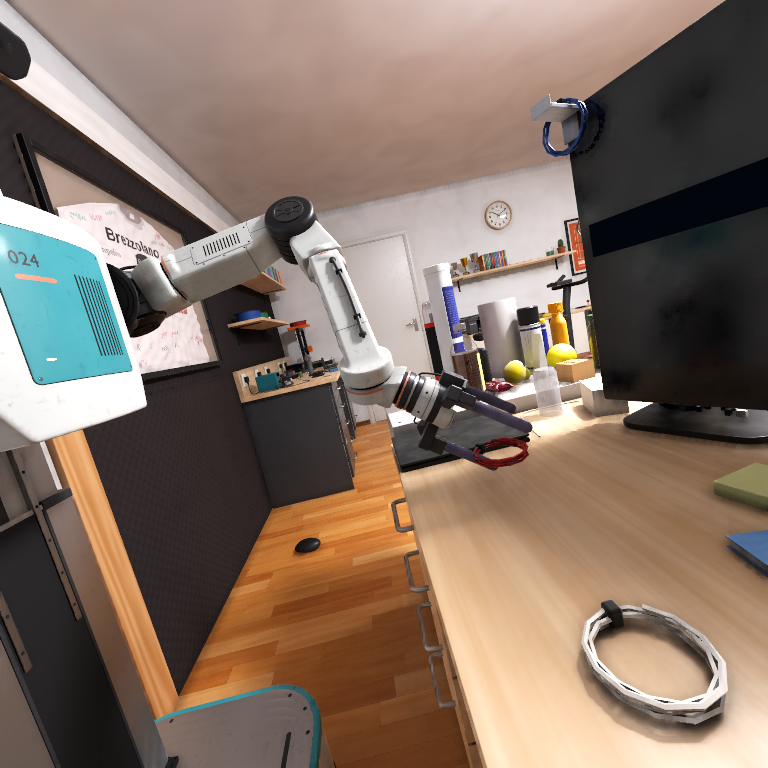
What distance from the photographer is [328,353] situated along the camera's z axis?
4.159 meters

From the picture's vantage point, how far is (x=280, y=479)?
2.516m

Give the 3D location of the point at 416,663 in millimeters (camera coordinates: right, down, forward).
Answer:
(101, 872, 1143)

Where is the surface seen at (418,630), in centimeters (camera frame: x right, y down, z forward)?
(11.9, 85.0, 126.4)

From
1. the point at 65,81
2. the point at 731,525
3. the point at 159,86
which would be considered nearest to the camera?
the point at 731,525

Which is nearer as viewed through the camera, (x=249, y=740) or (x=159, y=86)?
(x=249, y=740)

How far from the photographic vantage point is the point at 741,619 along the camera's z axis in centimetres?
29.2

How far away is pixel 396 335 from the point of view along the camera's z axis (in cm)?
418.7

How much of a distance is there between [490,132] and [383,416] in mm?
2907

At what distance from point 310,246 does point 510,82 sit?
2597mm

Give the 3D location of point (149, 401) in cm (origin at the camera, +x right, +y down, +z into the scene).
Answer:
(-92.3, 6.9, 144.2)

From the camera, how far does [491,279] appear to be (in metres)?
4.177

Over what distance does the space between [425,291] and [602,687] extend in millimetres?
4091

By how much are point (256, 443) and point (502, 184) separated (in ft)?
12.269

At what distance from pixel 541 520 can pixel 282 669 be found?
3.993 ft

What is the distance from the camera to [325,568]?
1733 millimetres

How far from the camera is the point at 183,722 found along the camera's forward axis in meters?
0.841

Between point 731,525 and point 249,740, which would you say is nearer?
point 731,525

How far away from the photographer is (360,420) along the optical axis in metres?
4.285

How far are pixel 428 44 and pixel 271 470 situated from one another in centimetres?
262.7

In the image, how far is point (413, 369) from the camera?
13.948 feet

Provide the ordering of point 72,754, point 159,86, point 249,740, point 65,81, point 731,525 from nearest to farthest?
point 731,525 < point 72,754 < point 249,740 < point 65,81 < point 159,86

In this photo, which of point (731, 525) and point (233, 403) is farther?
point (233, 403)
